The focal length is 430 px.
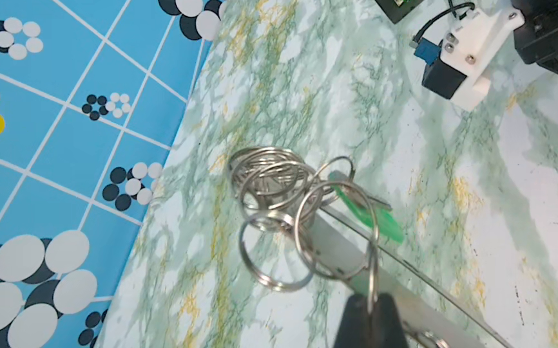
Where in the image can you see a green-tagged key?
(358, 204)

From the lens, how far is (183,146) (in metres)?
0.771

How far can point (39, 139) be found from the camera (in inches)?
27.47

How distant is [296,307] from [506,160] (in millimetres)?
268

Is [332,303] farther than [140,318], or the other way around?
[140,318]

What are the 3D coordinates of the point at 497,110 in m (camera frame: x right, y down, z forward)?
(0.222, -0.058, 0.406)

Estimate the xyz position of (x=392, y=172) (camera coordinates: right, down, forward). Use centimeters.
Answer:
(12.7, -0.3, 47.5)

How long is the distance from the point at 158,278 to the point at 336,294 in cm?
31.1

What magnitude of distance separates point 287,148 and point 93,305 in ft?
1.293

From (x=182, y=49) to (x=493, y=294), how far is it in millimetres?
663

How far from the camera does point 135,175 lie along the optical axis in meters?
0.800

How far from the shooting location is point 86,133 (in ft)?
2.416

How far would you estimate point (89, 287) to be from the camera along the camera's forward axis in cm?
77.4

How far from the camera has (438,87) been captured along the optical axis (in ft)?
0.989

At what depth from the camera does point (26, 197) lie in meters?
0.700

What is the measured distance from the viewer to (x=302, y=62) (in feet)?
2.079

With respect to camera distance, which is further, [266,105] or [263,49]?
[263,49]

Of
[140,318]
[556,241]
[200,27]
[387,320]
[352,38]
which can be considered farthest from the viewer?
[200,27]
